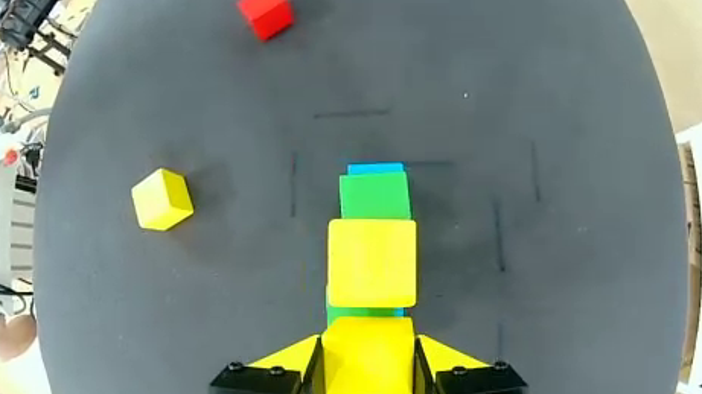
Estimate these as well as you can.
Pushing the red cube at (x=267, y=9) to the yellow cube at (x=372, y=250) moves it, in depth from the camera, closer
The green cube at (x=367, y=195) is the target; the vertical direction the red cube at (x=267, y=9) needs to travel in the image is down.
the on-screen vertical direction for getting the red cube at (x=267, y=9) to the yellow cube at (x=372, y=250) is down
